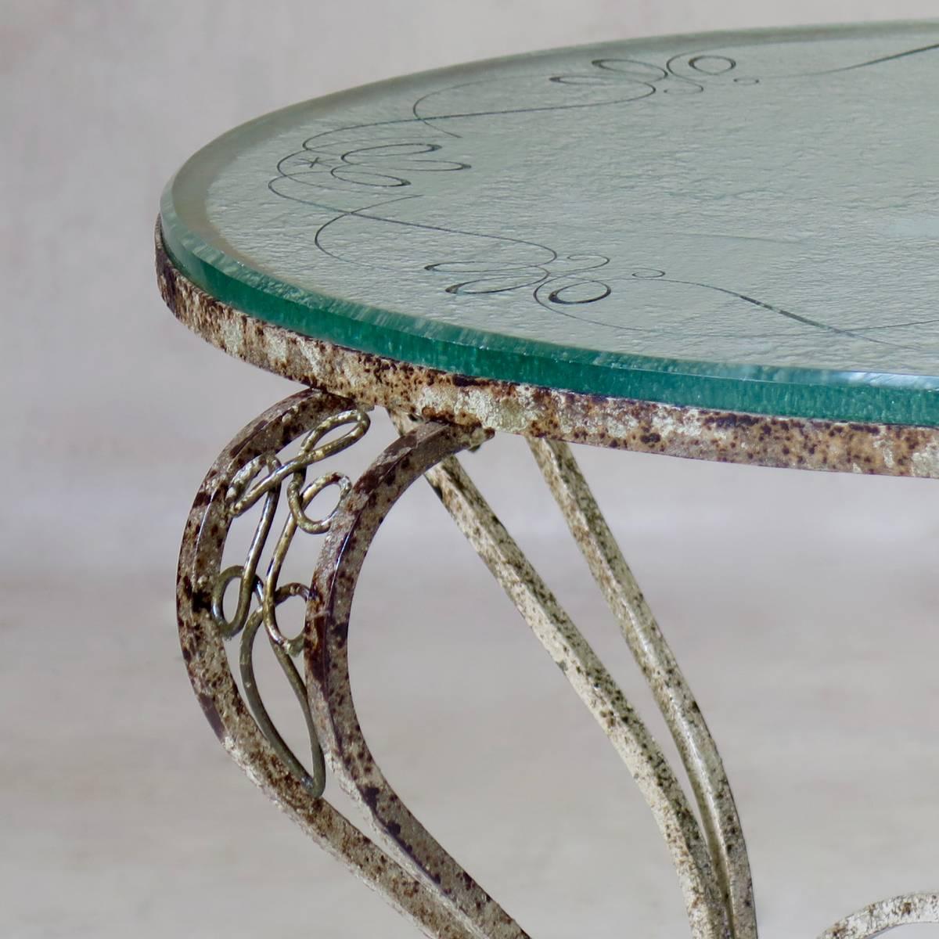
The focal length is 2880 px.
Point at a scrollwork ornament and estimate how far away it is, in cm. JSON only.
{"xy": [268, 586], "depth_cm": 112.1}
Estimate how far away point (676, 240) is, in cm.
110.6
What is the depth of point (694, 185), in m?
1.188
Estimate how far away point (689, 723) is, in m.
1.370
